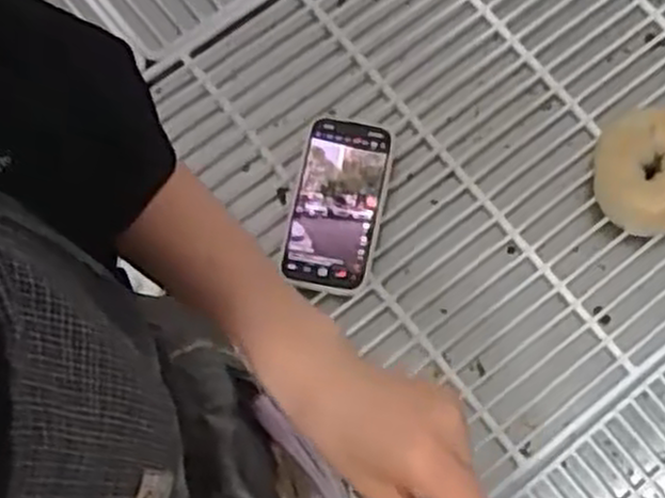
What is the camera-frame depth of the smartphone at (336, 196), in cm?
72.5
